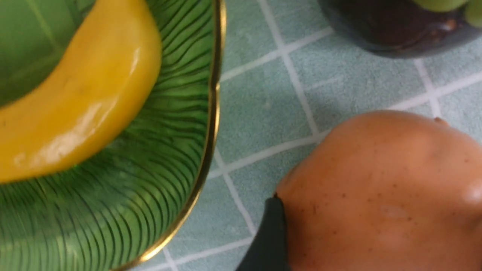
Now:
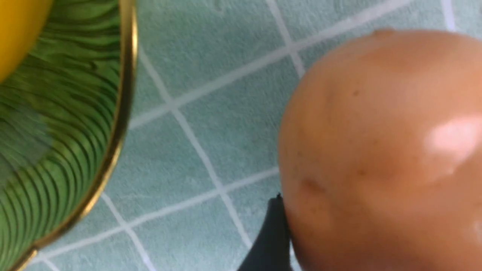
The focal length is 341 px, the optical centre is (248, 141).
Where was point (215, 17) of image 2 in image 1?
[263, 110]
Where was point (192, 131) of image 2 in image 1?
[237, 190]
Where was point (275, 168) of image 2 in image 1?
hidden
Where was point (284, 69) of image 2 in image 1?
[312, 150]
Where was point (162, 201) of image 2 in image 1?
[206, 245]
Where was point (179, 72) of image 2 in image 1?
[232, 146]
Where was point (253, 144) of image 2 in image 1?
hidden
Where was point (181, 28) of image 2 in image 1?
[238, 115]
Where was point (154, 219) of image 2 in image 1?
[196, 260]
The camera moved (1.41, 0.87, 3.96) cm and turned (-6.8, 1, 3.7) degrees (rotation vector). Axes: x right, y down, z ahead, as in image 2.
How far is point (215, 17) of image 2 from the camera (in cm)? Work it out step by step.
In image 1: (263, 110)
Lens distortion: small
With the camera's turn undone = (263, 110) rotated by (6.8, -1, -3.7) degrees = (254, 68)
Shift in y = 68 − 17 = 51 px
Pixels from centre = 68 − 141 = -73 px
Depth = (focal length × move down − pixels from centre × move ahead) / shift = (341 × 0.87 − (-73) × 3.96) / 51 = (296.67 − (-289.08)) / 51 = 585.75 / 51 = 11.5 cm
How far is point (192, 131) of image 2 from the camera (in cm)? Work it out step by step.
In image 1: (237, 190)
Lens distortion: small
With the camera's turn undone = (237, 190) rotated by (6.8, -1, -3.7) degrees = (233, 150)
Shift in x = 233 − 192 = 41 px
Pixels from centre = 233 − 248 = -15 px
Depth = (focal length × move right − pixels from centre × move ahead) / shift = (341 × 1.41 − (-15) × 3.96) / 41 = (480.81 − (-59.4)) / 41 = 540.21 / 41 = 13.2 cm
